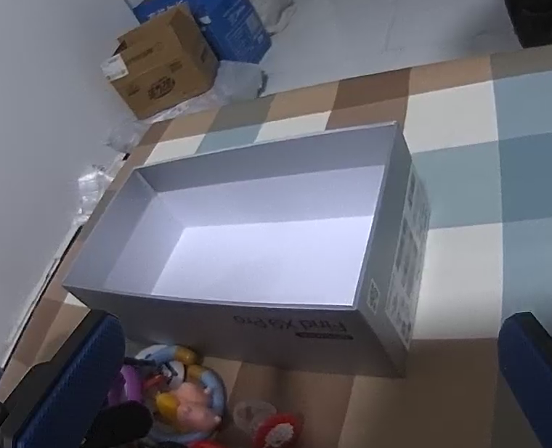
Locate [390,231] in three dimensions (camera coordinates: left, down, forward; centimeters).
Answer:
(-4.4, 0.3, 17.1)

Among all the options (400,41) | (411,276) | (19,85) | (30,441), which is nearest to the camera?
(30,441)

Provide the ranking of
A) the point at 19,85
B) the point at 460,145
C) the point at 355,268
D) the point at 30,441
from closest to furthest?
the point at 30,441 → the point at 355,268 → the point at 460,145 → the point at 19,85

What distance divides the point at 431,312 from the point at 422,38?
1138 millimetres

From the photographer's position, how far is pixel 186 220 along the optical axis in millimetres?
316

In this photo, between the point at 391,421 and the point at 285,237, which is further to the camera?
the point at 285,237

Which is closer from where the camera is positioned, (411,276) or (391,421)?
(391,421)

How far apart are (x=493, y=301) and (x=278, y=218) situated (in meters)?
0.140

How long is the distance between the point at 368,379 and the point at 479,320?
5.5 cm

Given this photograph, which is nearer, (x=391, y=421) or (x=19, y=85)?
(x=391, y=421)

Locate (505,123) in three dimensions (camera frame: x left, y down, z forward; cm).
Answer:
(-13.8, -5.9, 24.1)

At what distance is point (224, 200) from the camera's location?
0.281m

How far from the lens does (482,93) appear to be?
0.268 metres

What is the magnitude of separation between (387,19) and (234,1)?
0.500 m

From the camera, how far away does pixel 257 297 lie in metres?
0.248

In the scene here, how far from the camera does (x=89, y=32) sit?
117.0 centimetres

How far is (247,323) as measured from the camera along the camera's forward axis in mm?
176

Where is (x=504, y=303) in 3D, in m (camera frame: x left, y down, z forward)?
(-0.100, 0.037, 0.177)

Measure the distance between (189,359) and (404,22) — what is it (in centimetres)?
128.0

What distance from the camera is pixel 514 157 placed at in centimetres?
22.3

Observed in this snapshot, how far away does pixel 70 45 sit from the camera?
1.114 m

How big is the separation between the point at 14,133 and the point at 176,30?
1.655 feet

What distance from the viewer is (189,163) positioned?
0.266 m
